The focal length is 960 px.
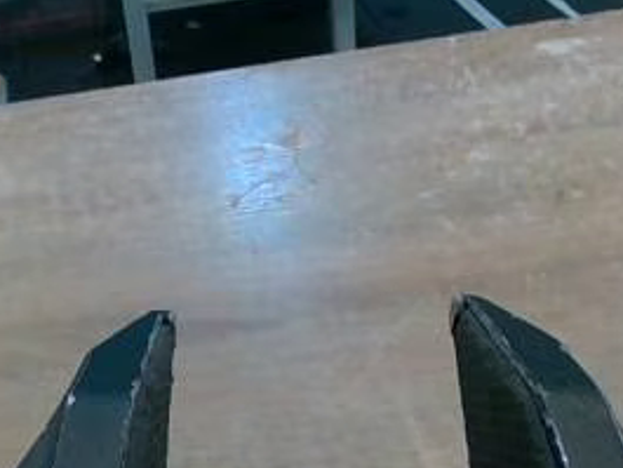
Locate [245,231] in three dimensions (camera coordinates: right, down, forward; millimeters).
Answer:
(-31, -1, 443)

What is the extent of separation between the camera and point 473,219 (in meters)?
0.444

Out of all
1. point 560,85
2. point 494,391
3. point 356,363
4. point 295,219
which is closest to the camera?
point 494,391

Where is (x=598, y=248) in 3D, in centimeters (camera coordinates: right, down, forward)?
(12.2, 0.6, 42.3)

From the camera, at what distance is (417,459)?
326mm

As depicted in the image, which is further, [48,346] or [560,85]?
[560,85]

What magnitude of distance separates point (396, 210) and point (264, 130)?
4.13 inches

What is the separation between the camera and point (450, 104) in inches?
21.22

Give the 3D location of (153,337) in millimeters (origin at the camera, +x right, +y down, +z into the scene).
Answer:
(-16, 11, 100)

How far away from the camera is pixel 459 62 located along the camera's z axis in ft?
1.912

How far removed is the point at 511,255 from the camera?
420mm

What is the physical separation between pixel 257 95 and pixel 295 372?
23.7cm

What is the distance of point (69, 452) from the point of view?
8.0 centimetres

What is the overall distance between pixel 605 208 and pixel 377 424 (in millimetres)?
172

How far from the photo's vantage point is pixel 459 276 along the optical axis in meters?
0.408

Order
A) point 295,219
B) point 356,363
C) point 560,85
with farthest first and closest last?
point 560,85
point 295,219
point 356,363

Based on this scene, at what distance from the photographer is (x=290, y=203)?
461mm

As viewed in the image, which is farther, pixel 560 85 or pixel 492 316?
pixel 560 85

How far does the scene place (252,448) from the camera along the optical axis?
1.088ft

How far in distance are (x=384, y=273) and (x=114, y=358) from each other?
32.1 cm

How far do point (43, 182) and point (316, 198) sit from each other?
0.142 m

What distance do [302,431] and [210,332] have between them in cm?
6.6
